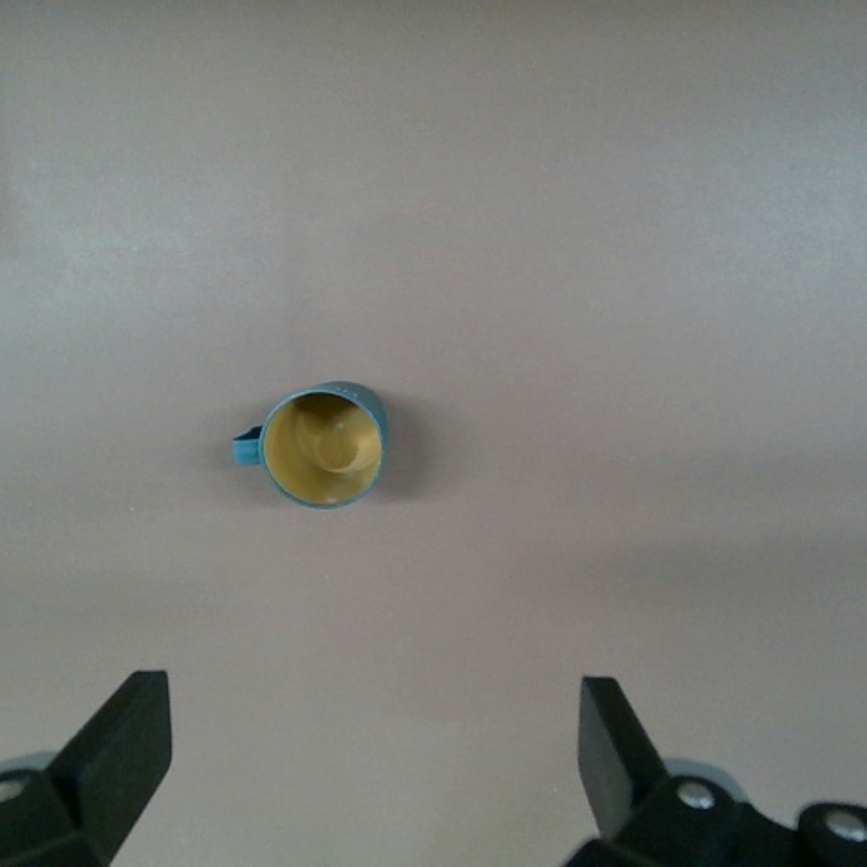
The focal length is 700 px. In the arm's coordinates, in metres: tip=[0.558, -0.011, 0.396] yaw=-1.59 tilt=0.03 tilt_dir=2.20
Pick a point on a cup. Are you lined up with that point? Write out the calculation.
Cup: at (320, 443)
Spot straight below the gripper: (421, 444)
Offset right in the image: about -0.080 m
Offset up in the image: about 0.001 m
Image right, in the arm's axes = (cos(yaw), sin(yaw)) = (cos(-1.59), sin(-1.59)) = (-0.019, -1.000)
Image up, in the arm's axes = (-sin(yaw), cos(yaw)) = (1.000, -0.019)
Move = offset right * image right + offset up * image up = -0.080 * (-0.019, -1.000) + 0.001 * (1.000, -0.019) = (0.003, 0.080) m
Goal = tip + move = (0.558, -0.011) + (0.003, 0.080) = (0.561, 0.069) m
Distance to move = sqrt(0.003^2 + 0.080^2) = 0.080 m
Lined up (within 0.02 m)? 0.080 >= 0.02, so no
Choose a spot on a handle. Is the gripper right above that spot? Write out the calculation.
Handle: at (248, 447)
Spot straight below the gripper: (421, 444)
Offset right in the image: about -0.118 m
Offset up in the image: about 0.011 m
Image right, in the arm's axes = (cos(yaw), sin(yaw)) = (cos(-1.59), sin(-1.59)) = (-0.019, -1.000)
Image up, in the arm's axes = (-sin(yaw), cos(yaw)) = (1.000, -0.019)
Move = offset right * image right + offset up * image up = -0.118 * (-0.019, -1.000) + 0.011 * (1.000, -0.019) = (0.013, 0.118) m
Goal = tip + move = (0.558, -0.011) + (0.013, 0.118) = (0.571, 0.107) m
Distance to move = sqrt(0.013^2 + 0.118^2) = 0.119 m
Lined up (within 0.02 m)? 0.119 >= 0.02, so no
